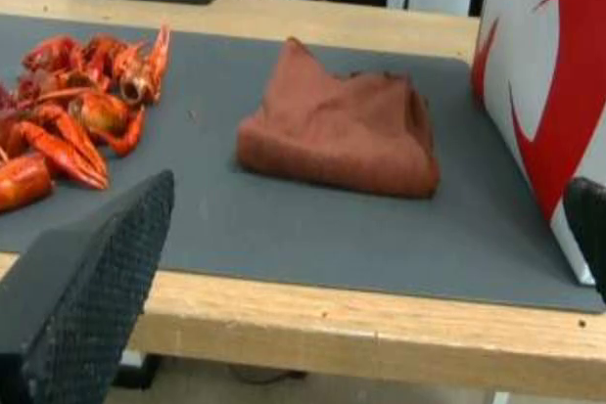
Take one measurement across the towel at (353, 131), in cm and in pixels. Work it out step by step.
Physical size: about 14.9 cm
Edge pixels: (261, 101), (438, 160)
Apparent size = sqrt((438 - 261)^2 + (160 - 101)^2) = 187 px
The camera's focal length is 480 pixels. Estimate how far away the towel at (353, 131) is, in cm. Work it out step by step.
Distance from the camera = focal length * physical size / apparent size = 480 * 14.9 / 187 = 38.2 cm
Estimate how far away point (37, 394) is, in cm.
7.0
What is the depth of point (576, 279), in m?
0.285
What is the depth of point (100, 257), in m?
0.087
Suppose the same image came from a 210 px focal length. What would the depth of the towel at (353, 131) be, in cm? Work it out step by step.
Distance from the camera = focal length * physical size / apparent size = 210 * 14.9 / 187 = 16.7 cm
